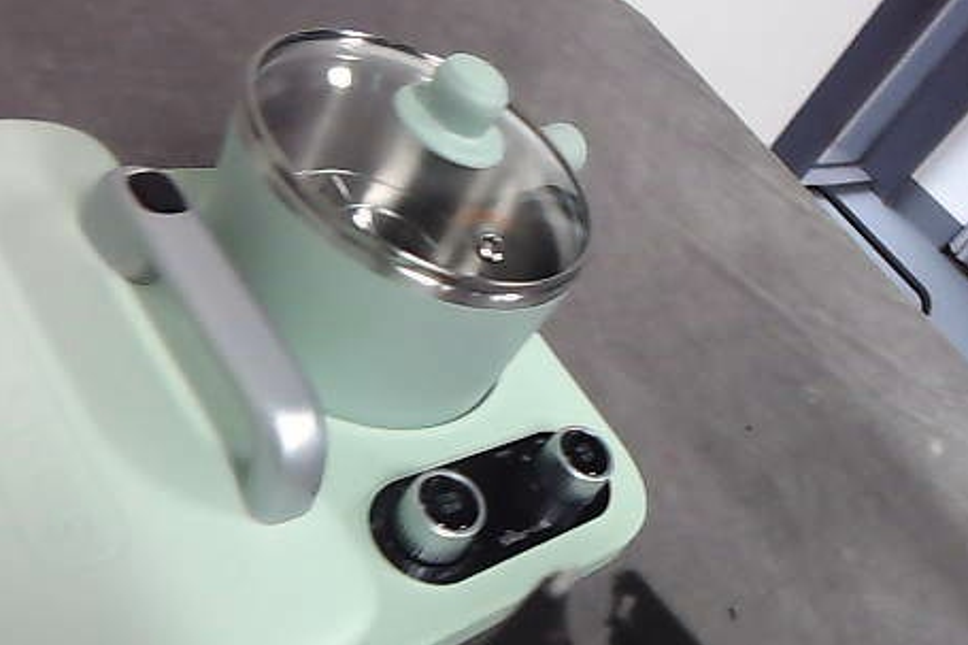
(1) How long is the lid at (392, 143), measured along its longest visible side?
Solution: about 15.4 centimeters
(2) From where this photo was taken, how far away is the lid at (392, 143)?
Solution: about 41.5 centimeters
